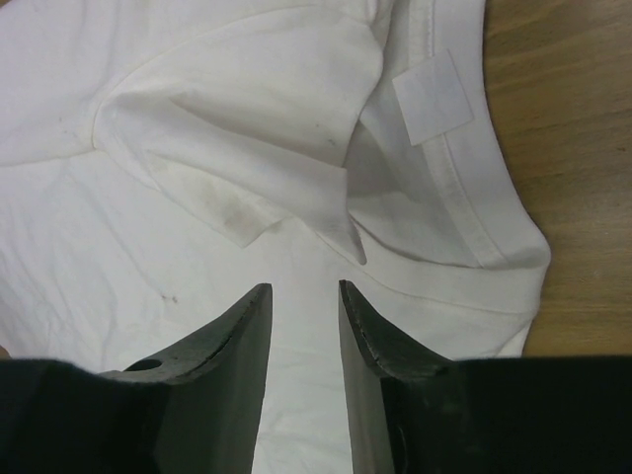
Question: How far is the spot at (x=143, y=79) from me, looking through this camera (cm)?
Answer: Approximately 22.0 cm

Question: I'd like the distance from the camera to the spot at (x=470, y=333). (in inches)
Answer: Approximately 7.7 in

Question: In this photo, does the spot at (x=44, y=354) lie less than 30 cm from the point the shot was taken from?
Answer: No

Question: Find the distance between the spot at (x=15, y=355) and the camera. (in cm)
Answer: Approximately 53.2 cm

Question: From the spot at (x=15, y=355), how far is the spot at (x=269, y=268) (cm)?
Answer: Approximately 50.1 cm

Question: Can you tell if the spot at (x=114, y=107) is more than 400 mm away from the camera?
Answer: No

